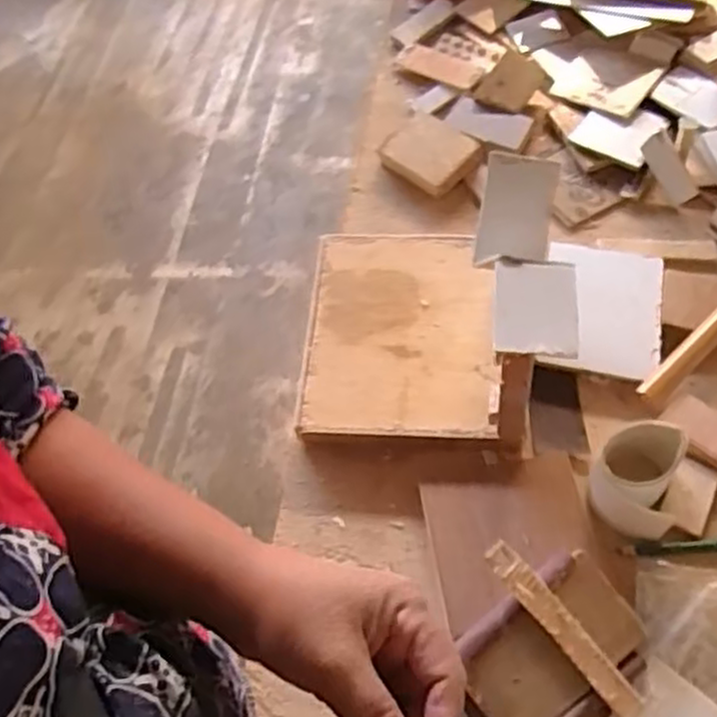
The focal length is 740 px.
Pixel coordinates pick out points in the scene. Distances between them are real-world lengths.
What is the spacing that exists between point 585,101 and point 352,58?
157.0 centimetres

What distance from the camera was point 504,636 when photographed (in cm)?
43.0

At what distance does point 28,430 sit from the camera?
0.382m

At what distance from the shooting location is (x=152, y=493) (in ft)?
1.274

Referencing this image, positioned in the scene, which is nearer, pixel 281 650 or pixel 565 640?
pixel 281 650

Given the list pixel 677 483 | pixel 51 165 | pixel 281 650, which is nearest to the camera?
pixel 281 650

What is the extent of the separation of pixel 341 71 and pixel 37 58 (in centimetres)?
100.2

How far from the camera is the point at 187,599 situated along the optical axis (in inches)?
14.57

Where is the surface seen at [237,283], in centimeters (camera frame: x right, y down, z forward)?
(-27.1, -17.0, 170.6)

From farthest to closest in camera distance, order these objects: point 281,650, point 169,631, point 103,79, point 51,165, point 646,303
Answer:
point 103,79, point 51,165, point 646,303, point 169,631, point 281,650

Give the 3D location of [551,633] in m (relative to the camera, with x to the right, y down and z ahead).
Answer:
(0.110, 0.156, 0.422)

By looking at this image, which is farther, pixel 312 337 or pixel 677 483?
pixel 312 337

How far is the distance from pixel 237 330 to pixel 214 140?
0.638 meters

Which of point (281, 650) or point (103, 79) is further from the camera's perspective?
point (103, 79)

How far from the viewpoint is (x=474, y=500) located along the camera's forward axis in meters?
0.493

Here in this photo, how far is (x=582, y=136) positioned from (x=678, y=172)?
89mm

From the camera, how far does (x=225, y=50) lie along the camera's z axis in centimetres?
219.6

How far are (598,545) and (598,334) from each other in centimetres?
15.8

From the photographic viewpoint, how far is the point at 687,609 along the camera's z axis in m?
0.443

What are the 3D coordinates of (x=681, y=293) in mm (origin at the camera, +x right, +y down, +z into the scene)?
(247, -49, 551)

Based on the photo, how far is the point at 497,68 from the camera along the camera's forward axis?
26.88 inches

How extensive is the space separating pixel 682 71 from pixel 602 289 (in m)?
0.254

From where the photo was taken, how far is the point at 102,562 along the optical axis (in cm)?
37.9
